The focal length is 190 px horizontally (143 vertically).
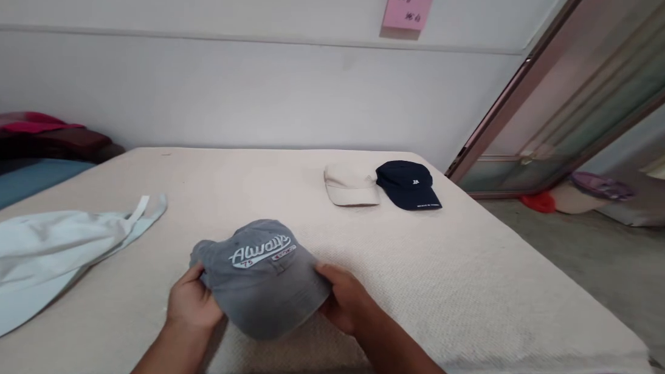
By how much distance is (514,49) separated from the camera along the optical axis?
659 millimetres

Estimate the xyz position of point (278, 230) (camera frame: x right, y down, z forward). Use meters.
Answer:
(-0.097, 0.103, 0.345)

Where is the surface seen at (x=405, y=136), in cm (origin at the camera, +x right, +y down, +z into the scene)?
(35.9, -33.6, 95.3)

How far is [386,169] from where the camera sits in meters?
0.649

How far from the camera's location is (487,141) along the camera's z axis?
938mm

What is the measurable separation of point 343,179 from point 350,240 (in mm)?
249

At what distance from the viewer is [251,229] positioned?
1.070 ft

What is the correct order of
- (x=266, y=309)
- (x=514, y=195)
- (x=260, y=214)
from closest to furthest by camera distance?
1. (x=266, y=309)
2. (x=260, y=214)
3. (x=514, y=195)

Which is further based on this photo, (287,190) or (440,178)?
(440,178)

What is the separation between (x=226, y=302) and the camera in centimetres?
26.3

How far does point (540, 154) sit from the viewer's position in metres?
1.100

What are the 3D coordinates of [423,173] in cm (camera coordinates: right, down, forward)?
(28.1, -5.8, 61.2)

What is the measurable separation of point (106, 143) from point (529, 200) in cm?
233.2

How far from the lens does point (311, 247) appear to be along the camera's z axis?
43.6cm

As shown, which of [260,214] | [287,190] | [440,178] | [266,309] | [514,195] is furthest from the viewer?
[514,195]

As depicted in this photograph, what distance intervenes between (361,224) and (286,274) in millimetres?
269

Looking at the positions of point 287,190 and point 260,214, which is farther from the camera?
point 287,190

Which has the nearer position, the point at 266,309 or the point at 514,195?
the point at 266,309

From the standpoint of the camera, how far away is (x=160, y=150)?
770mm

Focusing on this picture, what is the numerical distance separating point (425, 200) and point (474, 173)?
0.966 meters

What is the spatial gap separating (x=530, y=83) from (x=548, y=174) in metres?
0.864

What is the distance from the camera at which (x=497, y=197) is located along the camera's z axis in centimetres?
142.1

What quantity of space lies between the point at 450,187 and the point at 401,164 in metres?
0.208
